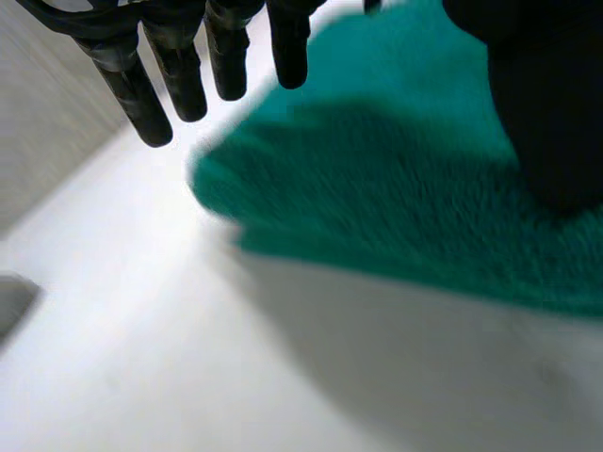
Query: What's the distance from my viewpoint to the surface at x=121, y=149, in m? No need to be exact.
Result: It's about 0.45 metres away.
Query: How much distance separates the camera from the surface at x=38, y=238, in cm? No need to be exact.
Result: It's roughly 39 centimetres from the lens.
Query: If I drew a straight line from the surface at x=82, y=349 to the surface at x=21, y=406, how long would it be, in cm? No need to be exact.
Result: About 4 centimetres, straight-line.
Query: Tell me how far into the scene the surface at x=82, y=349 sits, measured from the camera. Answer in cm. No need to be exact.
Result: It's about 21 centimetres away.
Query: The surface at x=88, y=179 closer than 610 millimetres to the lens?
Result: Yes.
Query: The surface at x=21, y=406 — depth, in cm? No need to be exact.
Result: It's about 20 centimetres away.
